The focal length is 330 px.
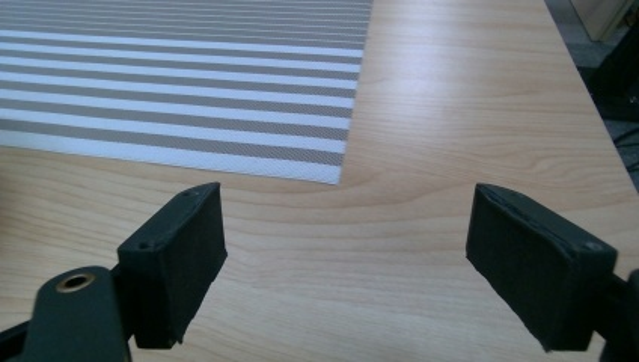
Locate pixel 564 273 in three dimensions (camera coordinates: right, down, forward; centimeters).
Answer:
(4.7, 1.8, 6.2)

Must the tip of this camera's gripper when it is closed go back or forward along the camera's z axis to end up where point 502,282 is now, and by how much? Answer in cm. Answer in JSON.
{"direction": "back", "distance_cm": 3.2}

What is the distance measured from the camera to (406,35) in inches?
11.73

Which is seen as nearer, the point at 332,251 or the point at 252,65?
the point at 332,251

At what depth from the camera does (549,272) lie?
6.6 cm

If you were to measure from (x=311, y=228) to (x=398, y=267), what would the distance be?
0.168ft

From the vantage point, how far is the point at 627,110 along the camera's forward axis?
1.165 metres

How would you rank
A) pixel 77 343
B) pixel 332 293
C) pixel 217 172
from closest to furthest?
pixel 77 343 → pixel 332 293 → pixel 217 172

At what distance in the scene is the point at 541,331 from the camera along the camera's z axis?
0.225 ft

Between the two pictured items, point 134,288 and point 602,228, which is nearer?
point 134,288

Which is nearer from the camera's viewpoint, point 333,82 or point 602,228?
point 602,228

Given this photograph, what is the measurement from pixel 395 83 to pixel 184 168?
0.168 m

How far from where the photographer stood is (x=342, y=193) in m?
0.197

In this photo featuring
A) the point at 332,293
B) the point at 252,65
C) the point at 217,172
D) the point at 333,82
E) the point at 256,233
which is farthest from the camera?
the point at 252,65

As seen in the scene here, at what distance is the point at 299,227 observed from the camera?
0.607 ft

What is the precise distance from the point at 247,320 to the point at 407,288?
0.260 feet

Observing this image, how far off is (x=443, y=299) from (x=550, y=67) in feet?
0.717

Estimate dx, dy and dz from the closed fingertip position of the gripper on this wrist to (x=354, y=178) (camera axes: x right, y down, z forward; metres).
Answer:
(0.013, -0.008, 0.091)

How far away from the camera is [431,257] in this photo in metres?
0.171

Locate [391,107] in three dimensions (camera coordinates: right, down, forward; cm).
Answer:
(5.3, -5.3, 24.0)

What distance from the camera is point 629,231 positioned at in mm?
174

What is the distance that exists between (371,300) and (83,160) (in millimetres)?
212

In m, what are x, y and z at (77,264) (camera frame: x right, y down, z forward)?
(-0.132, 0.046, 0.178)

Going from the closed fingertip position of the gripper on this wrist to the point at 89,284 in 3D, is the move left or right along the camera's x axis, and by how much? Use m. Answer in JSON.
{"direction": "left", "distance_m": 0.051}

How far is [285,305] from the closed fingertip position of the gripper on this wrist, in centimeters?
7.6

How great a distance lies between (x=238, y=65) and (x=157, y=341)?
254 millimetres

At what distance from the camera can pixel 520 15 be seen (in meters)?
0.307
